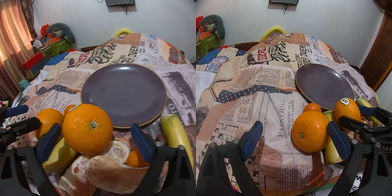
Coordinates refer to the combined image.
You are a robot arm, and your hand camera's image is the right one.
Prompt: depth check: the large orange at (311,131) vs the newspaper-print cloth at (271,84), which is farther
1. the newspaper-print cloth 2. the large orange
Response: 1.

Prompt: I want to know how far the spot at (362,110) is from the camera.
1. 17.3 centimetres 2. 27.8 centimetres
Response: 1.

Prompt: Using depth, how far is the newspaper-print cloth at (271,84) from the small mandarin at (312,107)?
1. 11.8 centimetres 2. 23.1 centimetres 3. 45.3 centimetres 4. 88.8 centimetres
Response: 1.

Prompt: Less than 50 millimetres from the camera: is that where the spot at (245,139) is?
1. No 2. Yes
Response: 1.

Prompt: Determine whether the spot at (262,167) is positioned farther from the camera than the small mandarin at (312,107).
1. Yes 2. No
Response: 2.

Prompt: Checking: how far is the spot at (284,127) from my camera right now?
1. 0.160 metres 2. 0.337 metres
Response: 1.

